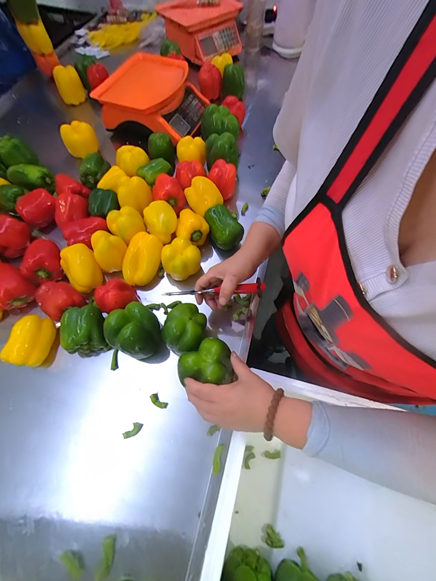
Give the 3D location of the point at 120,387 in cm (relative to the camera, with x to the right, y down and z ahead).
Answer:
(-21.3, 21.0, 50.3)

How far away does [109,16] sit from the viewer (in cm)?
103.0

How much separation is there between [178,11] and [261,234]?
1.064m

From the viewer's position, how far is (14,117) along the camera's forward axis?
29.21 inches

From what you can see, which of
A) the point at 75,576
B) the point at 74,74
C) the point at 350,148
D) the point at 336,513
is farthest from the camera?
the point at 74,74

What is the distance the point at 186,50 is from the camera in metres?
0.849

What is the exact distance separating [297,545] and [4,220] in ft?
3.097

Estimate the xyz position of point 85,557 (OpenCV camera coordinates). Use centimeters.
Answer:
(-19.8, 39.9, 34.6)

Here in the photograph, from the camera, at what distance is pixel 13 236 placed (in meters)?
0.539

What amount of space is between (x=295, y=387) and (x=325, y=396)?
53mm

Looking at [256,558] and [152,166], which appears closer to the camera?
[256,558]

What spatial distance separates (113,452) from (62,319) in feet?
0.902

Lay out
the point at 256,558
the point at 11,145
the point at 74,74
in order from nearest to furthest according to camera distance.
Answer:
the point at 256,558
the point at 11,145
the point at 74,74

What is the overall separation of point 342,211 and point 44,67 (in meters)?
1.213

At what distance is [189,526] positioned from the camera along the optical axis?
0.355 m

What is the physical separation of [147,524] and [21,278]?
1.687 ft

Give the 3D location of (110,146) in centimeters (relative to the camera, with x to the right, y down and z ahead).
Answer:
(-36.9, -49.3, 79.4)

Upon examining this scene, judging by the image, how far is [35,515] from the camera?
37.3 cm

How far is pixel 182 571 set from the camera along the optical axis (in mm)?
332

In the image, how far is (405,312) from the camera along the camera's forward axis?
0.588 feet

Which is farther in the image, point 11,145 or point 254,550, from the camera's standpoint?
point 11,145

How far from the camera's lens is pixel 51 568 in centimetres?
34.2

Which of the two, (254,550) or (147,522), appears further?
(254,550)
